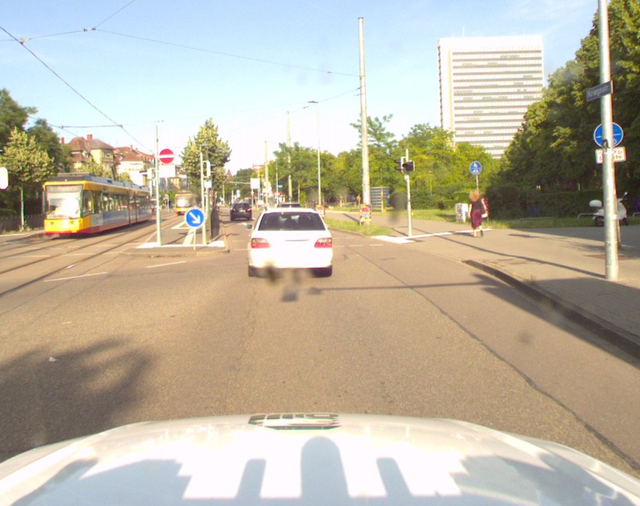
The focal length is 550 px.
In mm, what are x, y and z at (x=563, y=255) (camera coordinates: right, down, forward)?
(5277, 13, 12459)

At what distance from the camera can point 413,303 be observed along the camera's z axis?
841cm

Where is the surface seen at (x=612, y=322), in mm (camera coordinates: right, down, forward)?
(3159, 718, 6307)

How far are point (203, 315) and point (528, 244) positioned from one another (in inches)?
438

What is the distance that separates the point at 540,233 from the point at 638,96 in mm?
14036

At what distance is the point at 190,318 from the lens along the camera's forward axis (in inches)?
290

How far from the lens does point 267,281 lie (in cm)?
1076

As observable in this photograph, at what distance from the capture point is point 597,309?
277 inches

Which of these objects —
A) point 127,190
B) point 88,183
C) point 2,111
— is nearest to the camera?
point 88,183

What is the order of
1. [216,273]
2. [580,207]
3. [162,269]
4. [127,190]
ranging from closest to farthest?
1. [216,273]
2. [162,269]
3. [580,207]
4. [127,190]

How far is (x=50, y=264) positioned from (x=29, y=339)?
925 centimetres

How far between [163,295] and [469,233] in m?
14.0

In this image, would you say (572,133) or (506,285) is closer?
(506,285)

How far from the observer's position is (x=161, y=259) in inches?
590

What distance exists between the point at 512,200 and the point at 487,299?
2349 cm

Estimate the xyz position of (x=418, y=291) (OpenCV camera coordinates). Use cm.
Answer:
(161, 60, 949)

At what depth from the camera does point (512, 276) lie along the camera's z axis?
10.1 metres

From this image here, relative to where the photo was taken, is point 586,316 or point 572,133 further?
point 572,133

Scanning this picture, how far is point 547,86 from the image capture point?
54.8 meters

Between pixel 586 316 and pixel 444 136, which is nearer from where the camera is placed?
pixel 586 316

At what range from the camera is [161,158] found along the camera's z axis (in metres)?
20.2

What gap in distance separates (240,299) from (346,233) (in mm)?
17146

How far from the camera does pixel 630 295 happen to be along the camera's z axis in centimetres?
765
